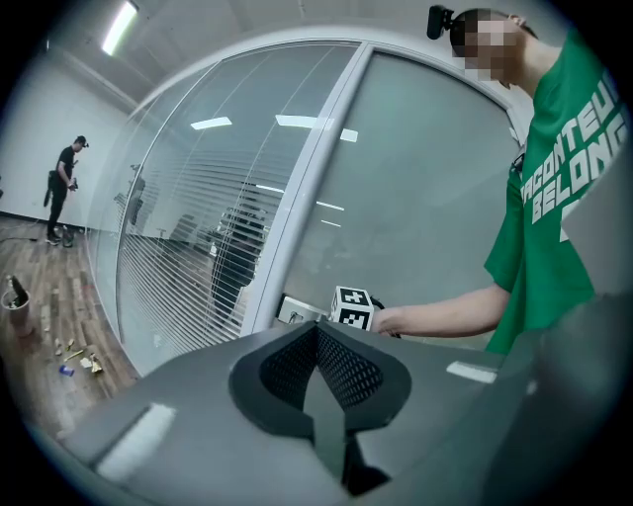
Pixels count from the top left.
[request] what is distance of the point at (222, 148) to the camera
[reply] 41.0 centimetres
[request] Quick one: depth of the point at (318, 227)?
[reply] 37.8 centimetres
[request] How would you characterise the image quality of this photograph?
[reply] The image shows strong fisheye distortion with dark, vignetted corners.
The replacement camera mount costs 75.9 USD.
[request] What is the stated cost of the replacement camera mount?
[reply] The replacement camera mount costs 75.9 USD.
[request] Out of the spot at pixel (296, 310) and the point at (388, 328), which one is the farther away?
[reply] the spot at pixel (296, 310)
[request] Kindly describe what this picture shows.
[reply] The picture is a wide-angle view of an indoor space with glass partitions and a wood-look floor, in which one person stands close to the camera, another stands in the background, and dark textured gripper parts occupy the foreground.
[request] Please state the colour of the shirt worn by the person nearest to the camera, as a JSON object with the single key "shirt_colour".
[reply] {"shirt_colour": "green"}
